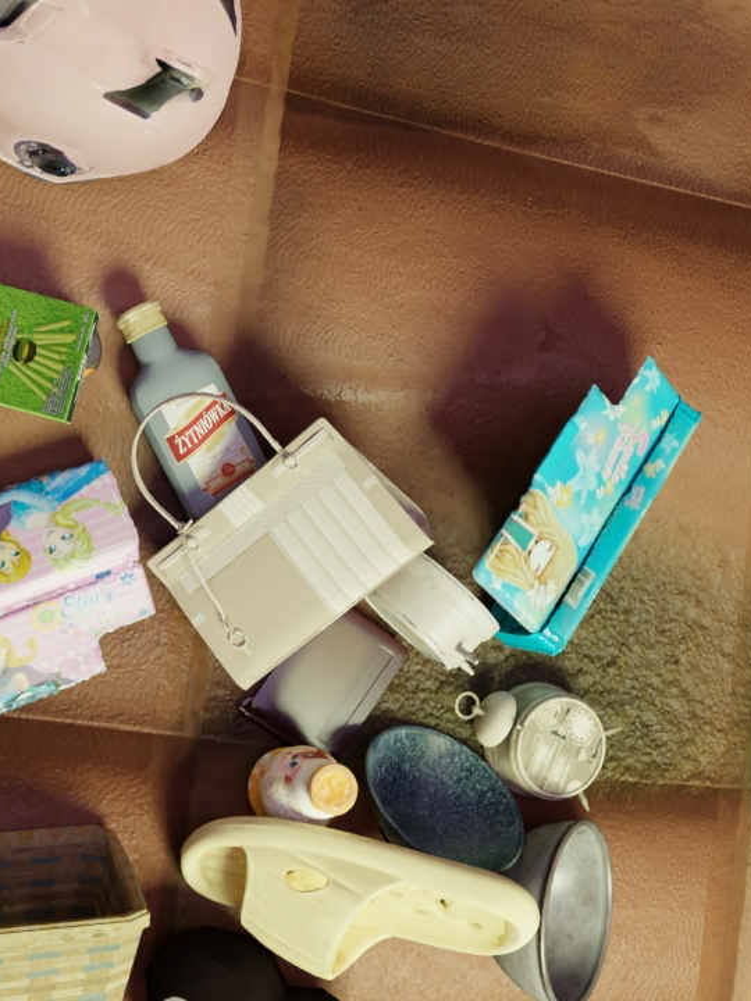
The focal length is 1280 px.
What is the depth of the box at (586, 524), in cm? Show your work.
Edge pixels: (663, 374), (499, 641)
Physical size ≈ 24.0 cm
Size in the image = √((663 - 499)² + (641 - 374)²) = 313 px
Depth = focal length · physical size / size in the image = 1280 · 24.0 / 313 = 98.1 cm
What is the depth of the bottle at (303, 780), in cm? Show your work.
Edge pixels: (247, 785), (358, 785)
Physical size ≈ 8.1 cm
Size in the image = 358 - 247 = 111 px
Depth = focal length · physical size / size in the image = 1280 · 8.1 / 111 = 93.4 cm
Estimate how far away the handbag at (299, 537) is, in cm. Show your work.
Edge pixels: (142, 424), (311, 640)
Physical size ≈ 19.6 cm
Size in the image = √((311 - 142)² + (640 - 424)²) = 274 px
Depth = focal length · physical size / size in the image = 1280 · 19.6 / 274 = 91.6 cm
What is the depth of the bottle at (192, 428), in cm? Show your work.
Edge pixels: (133, 307), (230, 491)
Physical size ≈ 15.5 cm
Size in the image = √((230 - 133)² + (491 - 307)²) = 208 px
Depth = focal length · physical size / size in the image = 1280 · 15.5 / 208 = 95.4 cm
